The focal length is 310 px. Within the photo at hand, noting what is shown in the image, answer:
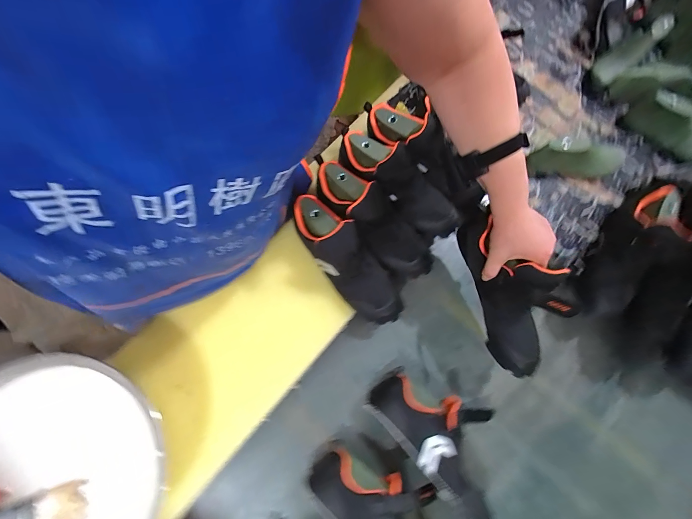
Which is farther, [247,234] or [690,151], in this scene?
[690,151]

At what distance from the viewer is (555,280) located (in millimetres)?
464

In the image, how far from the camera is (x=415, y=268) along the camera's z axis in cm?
57.6

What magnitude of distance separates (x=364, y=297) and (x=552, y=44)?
0.77 m

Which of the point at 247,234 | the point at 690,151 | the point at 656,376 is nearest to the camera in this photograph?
the point at 247,234

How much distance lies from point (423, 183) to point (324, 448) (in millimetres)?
520

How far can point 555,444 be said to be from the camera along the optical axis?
22.61 inches

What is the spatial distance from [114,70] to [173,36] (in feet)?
0.11

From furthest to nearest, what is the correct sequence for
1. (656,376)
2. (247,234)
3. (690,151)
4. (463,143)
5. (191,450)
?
(690,151) > (656,376) > (191,450) > (463,143) > (247,234)

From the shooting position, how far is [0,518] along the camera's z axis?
228 millimetres

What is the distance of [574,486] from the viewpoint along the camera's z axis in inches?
22.40

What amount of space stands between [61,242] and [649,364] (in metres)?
0.85

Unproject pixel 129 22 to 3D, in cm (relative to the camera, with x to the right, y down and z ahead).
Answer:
(-9.7, -10.6, 13.9)

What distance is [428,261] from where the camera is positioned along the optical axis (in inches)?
22.73

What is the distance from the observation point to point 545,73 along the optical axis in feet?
2.34

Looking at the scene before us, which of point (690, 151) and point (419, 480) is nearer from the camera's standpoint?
point (419, 480)

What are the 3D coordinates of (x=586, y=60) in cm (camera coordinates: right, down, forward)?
(56.4, -46.7, 72.6)

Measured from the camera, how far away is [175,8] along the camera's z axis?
14.0 centimetres

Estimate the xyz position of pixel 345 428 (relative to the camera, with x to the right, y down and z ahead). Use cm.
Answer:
(-0.1, 31.8, 58.3)

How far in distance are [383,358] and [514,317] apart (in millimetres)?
249

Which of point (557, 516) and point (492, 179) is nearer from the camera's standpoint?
point (492, 179)

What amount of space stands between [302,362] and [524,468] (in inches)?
17.89

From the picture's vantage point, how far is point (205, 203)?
0.24 metres
